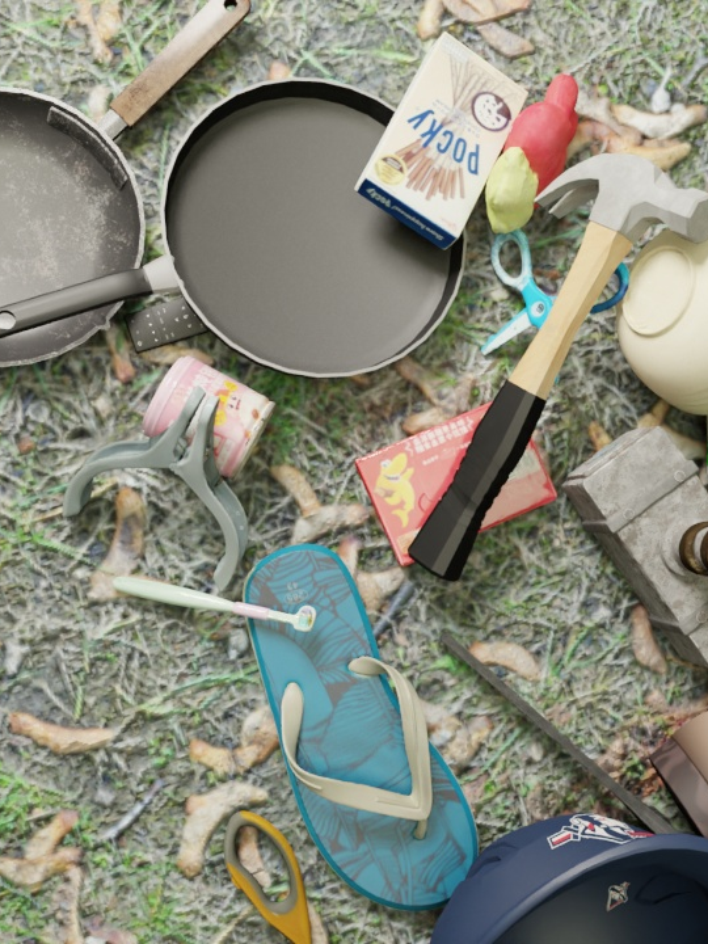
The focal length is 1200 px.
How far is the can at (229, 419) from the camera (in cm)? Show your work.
Edges: (155, 389), (256, 443)
Physical size parallel to the image plane ≈ 8.3 cm
Apparent size = √((256 − 155)² + (443 − 389)²) = 115 px
Depth = focal length × physical size / apparent size = 1200 × 8.3 / 115 = 86.6 cm
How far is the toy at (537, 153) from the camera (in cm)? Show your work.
Edges: (570, 75), (498, 234)
Physical size parallel to the image plane ≈ 13.2 cm
Apparent size = √((570 − 498)² + (234 − 75)²) = 175 px
Depth = focal length × physical size / apparent size = 1200 × 13.2 / 175 = 90.5 cm
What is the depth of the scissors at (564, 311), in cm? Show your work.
Edges: (613, 229), (528, 392)
Physical size parallel to the image plane ≈ 13.9 cm
Apparent size = √((613 − 528)² + (392 − 229)²) = 184 px
Depth = focal length × physical size / apparent size = 1200 × 13.9 / 184 = 90.7 cm
